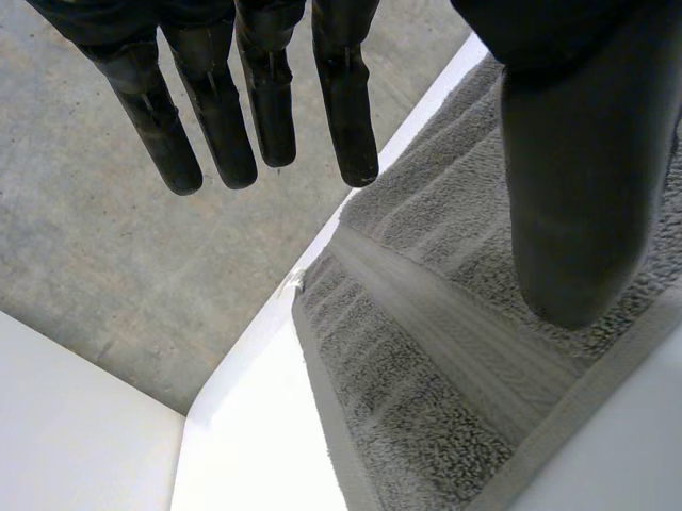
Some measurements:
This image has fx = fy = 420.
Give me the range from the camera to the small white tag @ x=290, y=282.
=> 22.5 inches
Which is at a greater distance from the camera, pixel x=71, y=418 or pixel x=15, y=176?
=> Pixel x=15, y=176
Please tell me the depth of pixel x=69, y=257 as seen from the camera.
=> 21.2 inches
